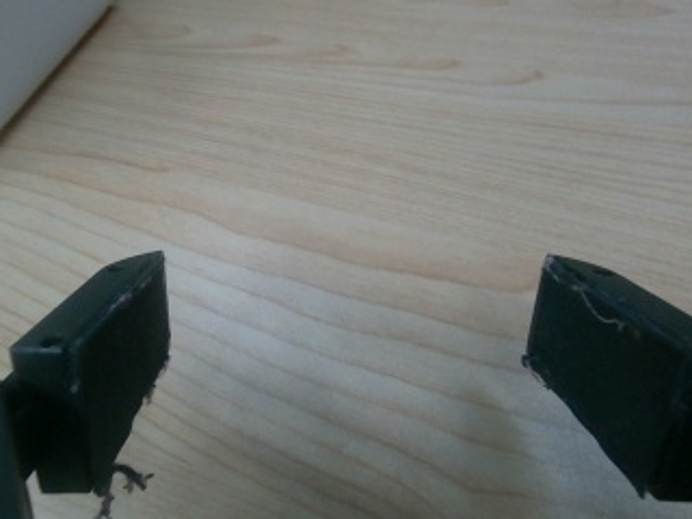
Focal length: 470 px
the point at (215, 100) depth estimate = 0.19 meters
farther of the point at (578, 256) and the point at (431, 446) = the point at (578, 256)
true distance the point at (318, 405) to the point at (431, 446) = 0.03 meters
